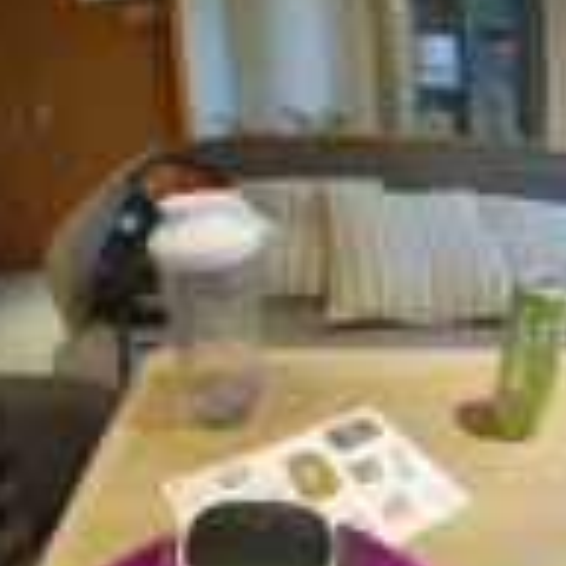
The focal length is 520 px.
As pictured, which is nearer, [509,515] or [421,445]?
[509,515]

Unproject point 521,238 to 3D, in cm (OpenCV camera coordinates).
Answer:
(62.7, -12.9, 125.0)

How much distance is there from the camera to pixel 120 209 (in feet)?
4.613

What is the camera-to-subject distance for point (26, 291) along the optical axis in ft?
9.205

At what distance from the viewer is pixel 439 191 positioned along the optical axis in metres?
1.472

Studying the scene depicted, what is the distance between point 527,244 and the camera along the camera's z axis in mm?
1229

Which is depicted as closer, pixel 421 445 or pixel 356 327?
pixel 421 445

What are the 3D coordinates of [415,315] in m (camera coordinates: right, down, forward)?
(0.296, 0.067, 1.123)

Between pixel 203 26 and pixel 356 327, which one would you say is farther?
pixel 203 26

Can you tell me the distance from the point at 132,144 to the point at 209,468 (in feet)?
9.147

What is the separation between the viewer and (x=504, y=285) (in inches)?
45.09

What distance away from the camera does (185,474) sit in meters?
0.425

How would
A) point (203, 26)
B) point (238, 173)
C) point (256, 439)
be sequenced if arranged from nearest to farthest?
1. point (256, 439)
2. point (238, 173)
3. point (203, 26)

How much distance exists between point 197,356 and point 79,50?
2859 mm

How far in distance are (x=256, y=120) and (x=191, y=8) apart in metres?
0.743

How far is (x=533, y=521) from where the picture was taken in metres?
0.349

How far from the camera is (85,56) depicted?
2.663 meters

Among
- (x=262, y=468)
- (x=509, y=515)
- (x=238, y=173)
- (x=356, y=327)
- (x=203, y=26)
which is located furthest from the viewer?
(x=203, y=26)

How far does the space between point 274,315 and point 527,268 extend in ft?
2.096

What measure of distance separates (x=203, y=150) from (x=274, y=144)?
0.222 m

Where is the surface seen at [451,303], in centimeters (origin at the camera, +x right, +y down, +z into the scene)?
(38.3, 4.0, 113.2)

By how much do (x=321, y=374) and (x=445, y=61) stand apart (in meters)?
2.312

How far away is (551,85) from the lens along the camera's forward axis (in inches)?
90.86
